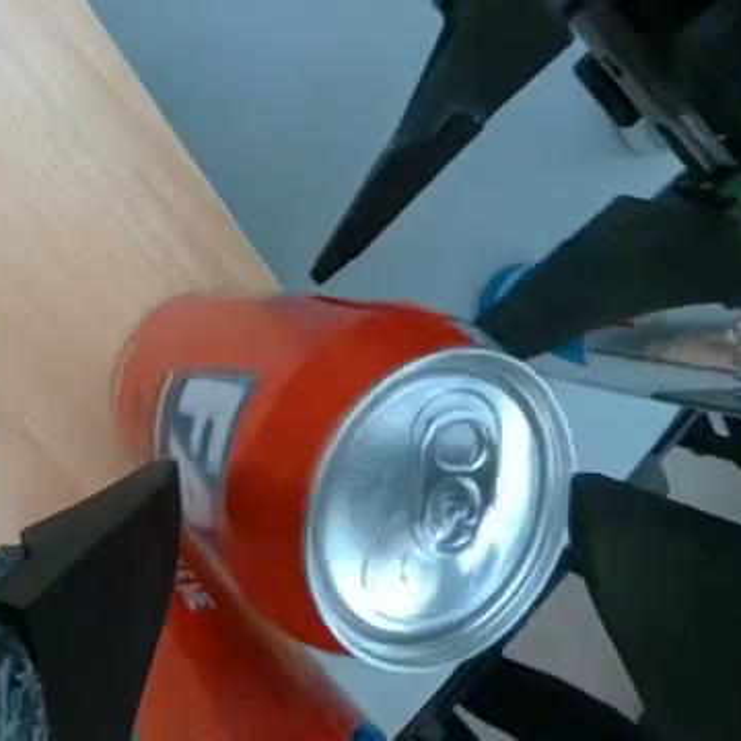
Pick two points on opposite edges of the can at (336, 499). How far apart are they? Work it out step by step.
Actual span ≈ 5.7 cm
Endpoints: (321, 648), (357, 304)
Apparent span = √((357 − 321)² + (648 − 304)²) = 346 px
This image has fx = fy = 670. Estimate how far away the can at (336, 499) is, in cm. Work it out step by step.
Distance from the camera = focal length × actual span / apparent span = 670 × 5.7 / 346 = 11.0 cm
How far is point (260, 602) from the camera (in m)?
0.111
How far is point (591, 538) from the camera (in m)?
0.096
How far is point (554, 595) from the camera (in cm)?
37.5
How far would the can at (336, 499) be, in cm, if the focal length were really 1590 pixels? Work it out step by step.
Distance from the camera = focal length × actual span / apparent span = 1590 × 5.7 / 346 = 26.2 cm
